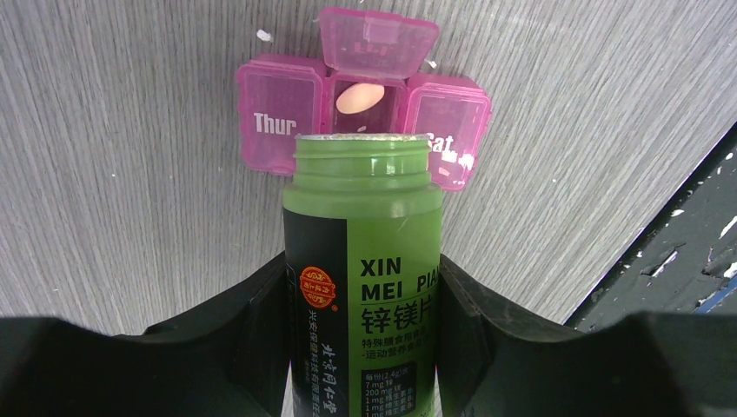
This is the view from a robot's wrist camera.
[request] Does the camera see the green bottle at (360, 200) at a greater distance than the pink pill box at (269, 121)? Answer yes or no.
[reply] no
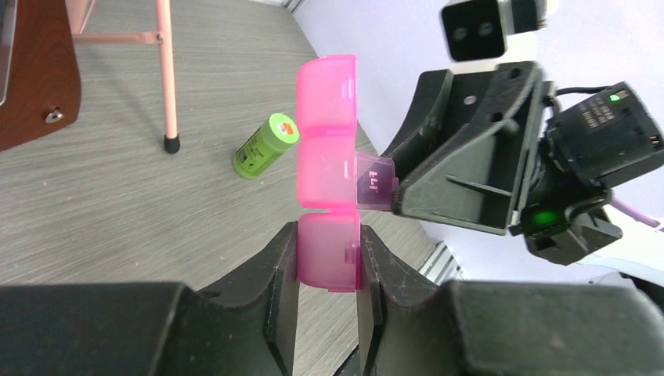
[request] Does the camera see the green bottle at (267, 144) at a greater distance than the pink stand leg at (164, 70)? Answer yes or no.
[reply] yes
